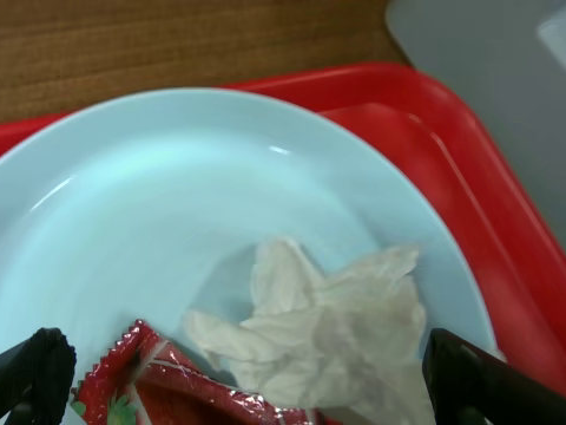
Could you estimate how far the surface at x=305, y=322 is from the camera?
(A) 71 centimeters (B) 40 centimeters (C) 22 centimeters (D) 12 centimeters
(D) 12 centimeters
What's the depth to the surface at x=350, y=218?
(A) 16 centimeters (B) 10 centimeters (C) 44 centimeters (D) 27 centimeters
(A) 16 centimeters
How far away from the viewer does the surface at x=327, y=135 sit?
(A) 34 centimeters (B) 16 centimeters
(B) 16 centimeters
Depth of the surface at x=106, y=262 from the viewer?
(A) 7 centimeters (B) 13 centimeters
(B) 13 centimeters
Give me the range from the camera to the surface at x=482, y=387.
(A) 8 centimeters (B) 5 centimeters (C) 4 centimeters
(A) 8 centimeters
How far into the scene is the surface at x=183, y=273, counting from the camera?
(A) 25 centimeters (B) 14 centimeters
(B) 14 centimeters
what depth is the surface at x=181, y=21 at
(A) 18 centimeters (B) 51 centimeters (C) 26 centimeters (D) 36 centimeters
(A) 18 centimeters
